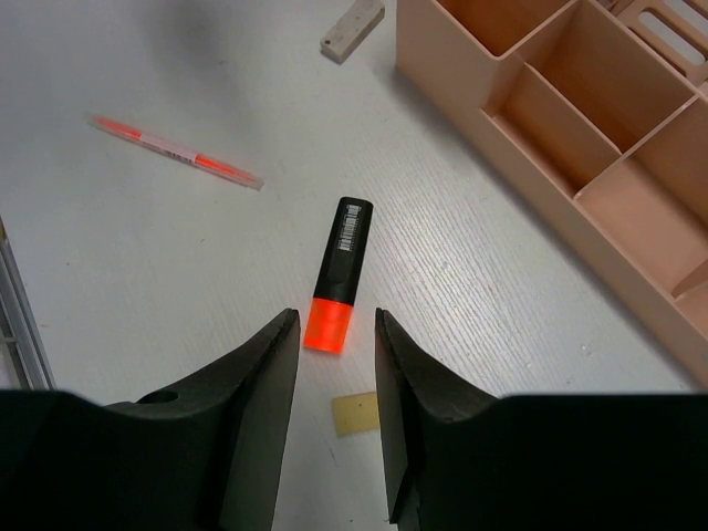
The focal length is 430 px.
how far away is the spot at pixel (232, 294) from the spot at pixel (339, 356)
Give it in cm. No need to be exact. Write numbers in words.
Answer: Nine centimetres
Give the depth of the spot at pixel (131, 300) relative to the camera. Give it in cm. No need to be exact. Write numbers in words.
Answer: Thirty-one centimetres
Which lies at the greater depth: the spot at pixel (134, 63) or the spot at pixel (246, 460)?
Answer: The spot at pixel (134, 63)
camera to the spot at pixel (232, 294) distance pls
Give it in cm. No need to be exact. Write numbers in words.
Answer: Thirty centimetres
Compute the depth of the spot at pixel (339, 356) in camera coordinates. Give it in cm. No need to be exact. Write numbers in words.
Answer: Twenty-nine centimetres
